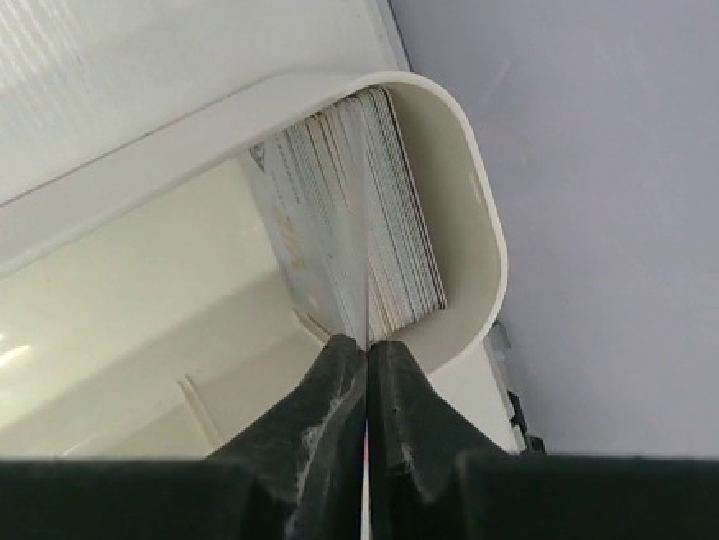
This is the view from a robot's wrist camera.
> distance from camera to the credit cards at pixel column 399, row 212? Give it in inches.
9.0
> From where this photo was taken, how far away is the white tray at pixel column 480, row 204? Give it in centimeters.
22.0
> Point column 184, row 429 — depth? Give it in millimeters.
273
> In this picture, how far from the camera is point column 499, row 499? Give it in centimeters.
3.2
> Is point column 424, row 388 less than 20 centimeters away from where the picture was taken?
Yep.
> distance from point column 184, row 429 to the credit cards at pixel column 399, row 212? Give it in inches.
5.2
